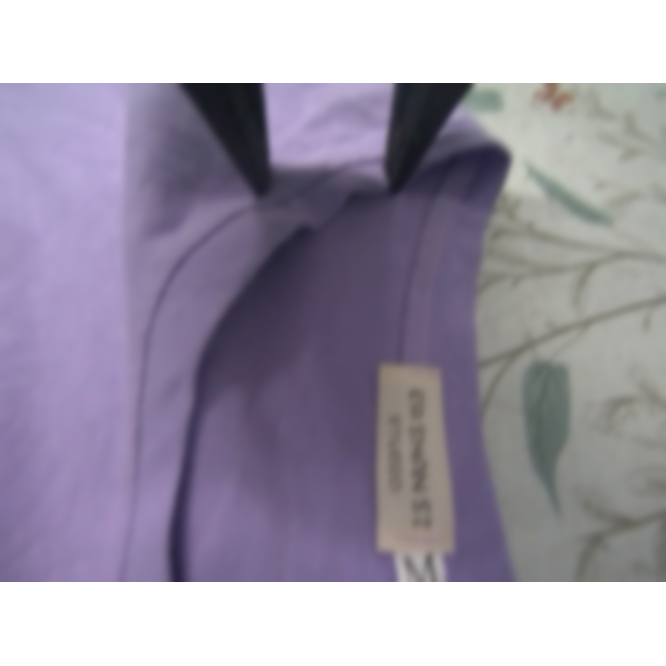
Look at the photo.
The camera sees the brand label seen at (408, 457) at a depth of 71 millimeters.
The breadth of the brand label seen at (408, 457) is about 17 millimeters.
